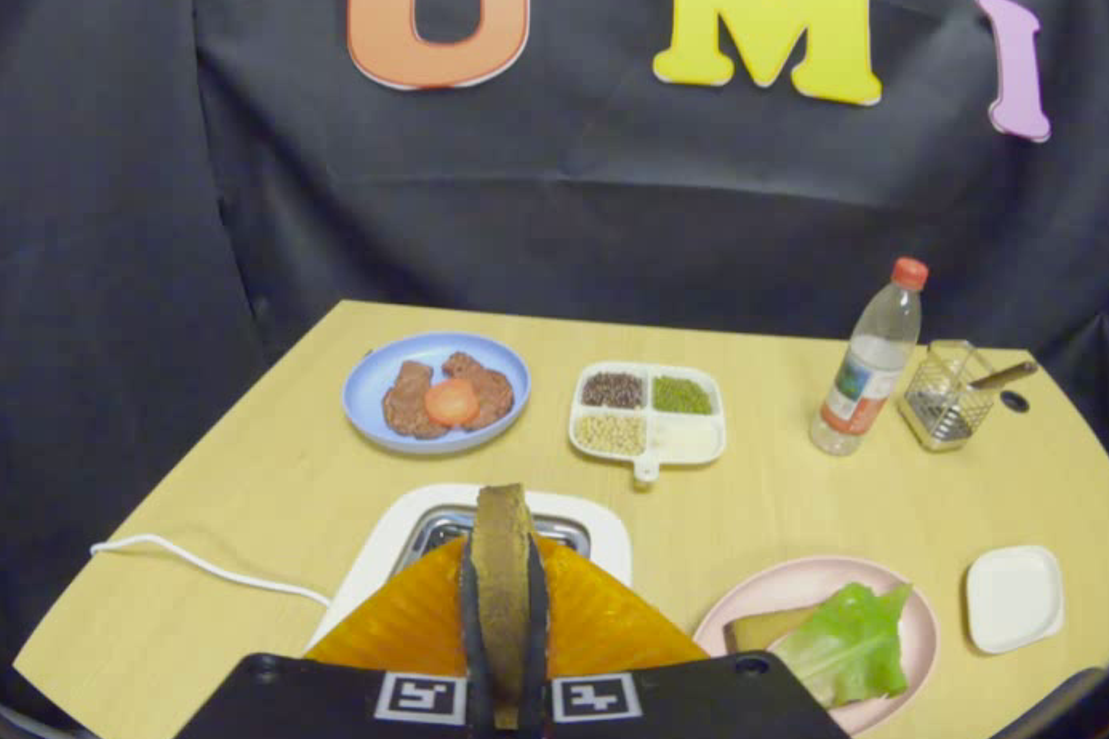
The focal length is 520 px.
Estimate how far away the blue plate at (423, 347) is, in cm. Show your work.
Real size ≈ 20.6 cm
Edges: (343, 393), (530, 393)
Apparent size = 530 - 343 = 187 px
Depth = focal length · real size / apparent size = 520 · 20.6 / 187 = 57.3 cm
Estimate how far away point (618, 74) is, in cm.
64.4
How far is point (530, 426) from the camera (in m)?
0.521
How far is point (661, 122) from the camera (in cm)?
67.2
